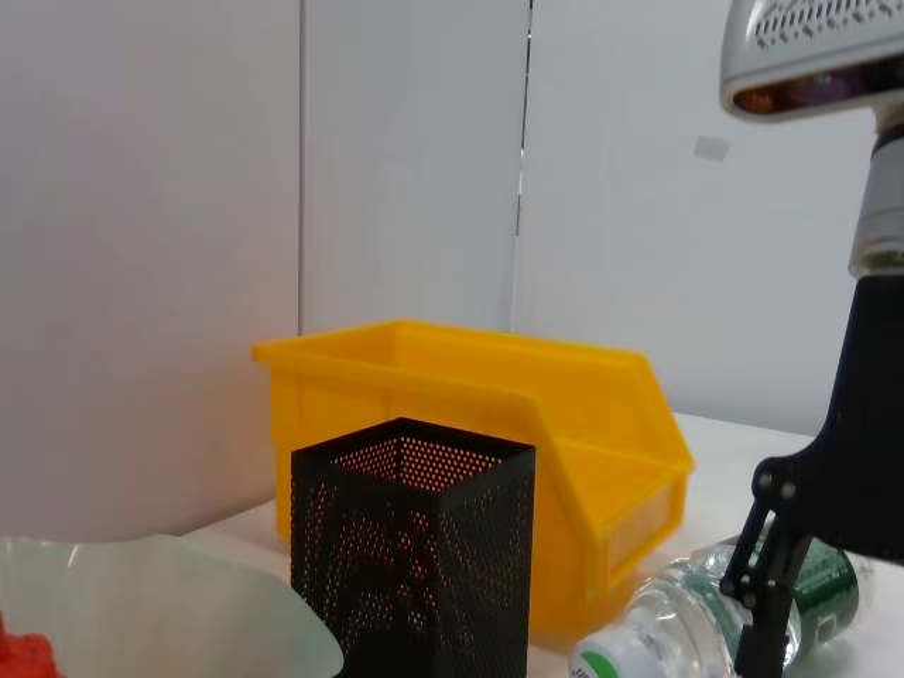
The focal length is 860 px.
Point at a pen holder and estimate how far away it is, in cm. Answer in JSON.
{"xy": [413, 512], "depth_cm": 30.0}
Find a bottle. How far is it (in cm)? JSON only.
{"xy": [680, 627], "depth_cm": 34.1}
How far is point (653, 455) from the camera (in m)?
0.494
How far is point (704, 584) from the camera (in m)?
0.360
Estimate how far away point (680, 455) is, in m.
0.485
